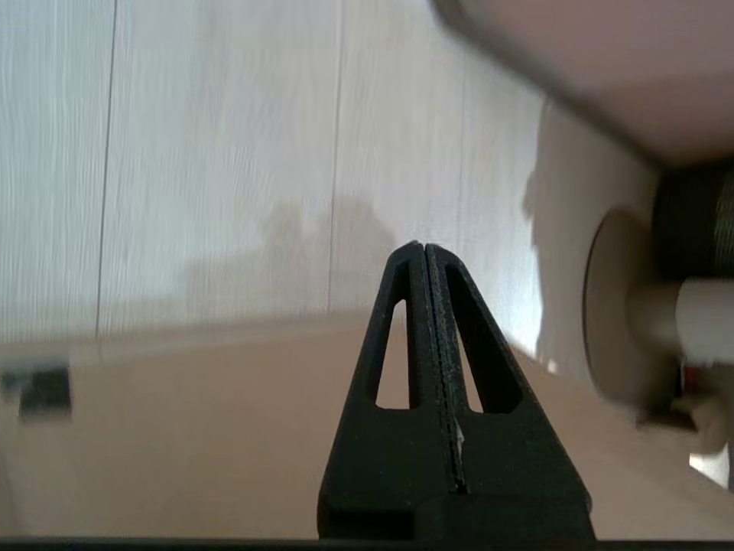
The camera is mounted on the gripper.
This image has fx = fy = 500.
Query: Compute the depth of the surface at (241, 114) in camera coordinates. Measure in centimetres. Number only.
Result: 38.9
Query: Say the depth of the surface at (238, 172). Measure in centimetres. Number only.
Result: 38.7
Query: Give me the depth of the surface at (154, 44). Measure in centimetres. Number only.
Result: 34.4
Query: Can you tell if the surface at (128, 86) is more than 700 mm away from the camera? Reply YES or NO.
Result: NO
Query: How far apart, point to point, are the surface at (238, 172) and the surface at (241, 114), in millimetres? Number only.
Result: 45
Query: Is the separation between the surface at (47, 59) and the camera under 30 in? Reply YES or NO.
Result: YES
